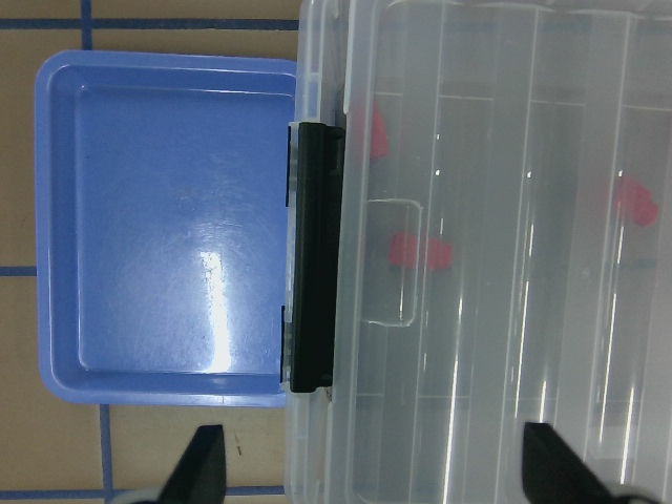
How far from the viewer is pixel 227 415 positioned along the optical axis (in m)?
0.497

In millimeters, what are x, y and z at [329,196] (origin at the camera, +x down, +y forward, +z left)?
(-36, 318, 7)

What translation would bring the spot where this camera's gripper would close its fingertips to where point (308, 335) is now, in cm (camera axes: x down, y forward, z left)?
(-0.3, 16.0, 3.3)

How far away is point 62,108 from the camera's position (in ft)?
1.491

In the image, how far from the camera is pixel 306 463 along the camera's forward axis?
330 mm

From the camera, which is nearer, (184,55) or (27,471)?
(184,55)

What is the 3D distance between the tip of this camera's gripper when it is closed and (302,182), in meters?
0.187

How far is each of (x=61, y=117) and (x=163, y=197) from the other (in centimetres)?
11.7

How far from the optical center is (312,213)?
1.032 feet

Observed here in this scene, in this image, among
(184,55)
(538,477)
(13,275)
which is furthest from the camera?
(13,275)

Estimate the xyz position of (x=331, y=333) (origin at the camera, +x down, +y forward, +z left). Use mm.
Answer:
(55, 327, 6)

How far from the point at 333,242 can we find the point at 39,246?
304mm

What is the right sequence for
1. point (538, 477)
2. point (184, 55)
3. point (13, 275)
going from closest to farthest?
point (538, 477) → point (184, 55) → point (13, 275)

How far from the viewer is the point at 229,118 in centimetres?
47.2

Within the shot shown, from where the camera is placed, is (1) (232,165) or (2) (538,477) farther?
(1) (232,165)

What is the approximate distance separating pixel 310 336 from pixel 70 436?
33.5cm

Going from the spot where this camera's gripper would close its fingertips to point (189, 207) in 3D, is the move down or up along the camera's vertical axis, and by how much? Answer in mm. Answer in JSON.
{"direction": "up", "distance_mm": 102}

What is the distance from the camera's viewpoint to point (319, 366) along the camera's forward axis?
32.5cm

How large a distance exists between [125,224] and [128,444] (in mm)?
226

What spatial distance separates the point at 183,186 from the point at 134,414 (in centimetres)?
23.6

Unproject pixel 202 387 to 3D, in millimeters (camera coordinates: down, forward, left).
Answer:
(134, 477, 136)

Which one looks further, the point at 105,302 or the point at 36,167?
the point at 105,302

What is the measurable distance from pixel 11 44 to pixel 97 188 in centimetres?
15.8

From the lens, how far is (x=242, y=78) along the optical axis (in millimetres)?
452

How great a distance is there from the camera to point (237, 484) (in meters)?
0.505

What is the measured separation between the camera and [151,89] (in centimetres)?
46.5

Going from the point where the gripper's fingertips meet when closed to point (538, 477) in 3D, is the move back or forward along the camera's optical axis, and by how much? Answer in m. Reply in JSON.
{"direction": "back", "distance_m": 0.027}
